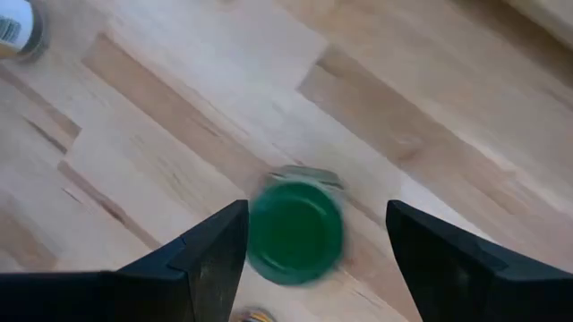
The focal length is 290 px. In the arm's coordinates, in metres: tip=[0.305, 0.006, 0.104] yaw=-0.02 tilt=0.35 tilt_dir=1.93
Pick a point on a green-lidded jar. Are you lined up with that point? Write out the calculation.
Green-lidded jar: at (295, 226)
Spot straight below the gripper: (319, 210)
Error right in the image ≈ -0.009 m
Error up in the image ≈ -0.006 m
Image right, in the arm's axes = (cos(yaw), sin(yaw)) = (cos(-0.02), sin(-0.02)) = (1.000, -0.020)
Image up, in the arm's axes = (-sin(yaw), cos(yaw)) = (0.020, 1.000)
Move = error right * image right + error up * image up = -0.009 * (1.000, -0.020) + (-0.006) * (0.020, 1.000) = (-0.009, -0.006) m
New position = tip + move = (0.305, 0.006) + (-0.009, -0.006) = (0.296, 0.000) m
Distance to move = sqrt((-0.009)^2 + (-0.006)^2) = 0.011 m
Lined up (within 0.02 m)? 0.011 < 0.02, so yes
